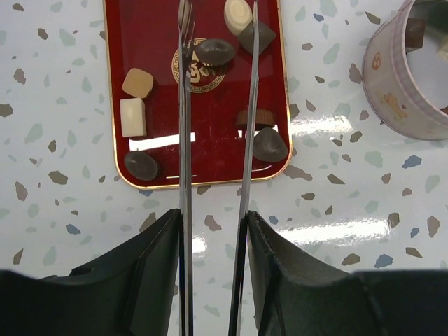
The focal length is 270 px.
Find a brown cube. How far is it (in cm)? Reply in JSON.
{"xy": [138, 82], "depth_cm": 26.4}
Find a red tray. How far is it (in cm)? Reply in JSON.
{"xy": [142, 33], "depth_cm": 27.5}
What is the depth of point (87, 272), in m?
0.07
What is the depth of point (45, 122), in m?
0.28
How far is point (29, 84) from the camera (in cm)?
28.1
